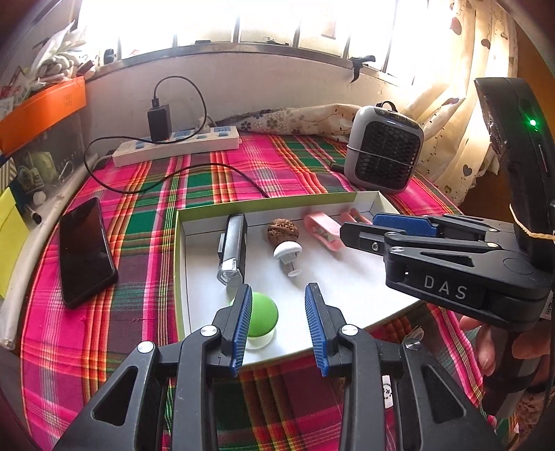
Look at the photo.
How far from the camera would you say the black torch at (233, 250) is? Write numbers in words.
Seventeen centimetres
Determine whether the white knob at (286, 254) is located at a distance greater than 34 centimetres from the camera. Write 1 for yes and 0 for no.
0
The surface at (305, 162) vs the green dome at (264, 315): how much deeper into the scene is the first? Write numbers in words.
Twenty-three centimetres
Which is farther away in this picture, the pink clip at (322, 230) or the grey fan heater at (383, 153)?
The grey fan heater
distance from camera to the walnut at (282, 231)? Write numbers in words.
Twenty centimetres
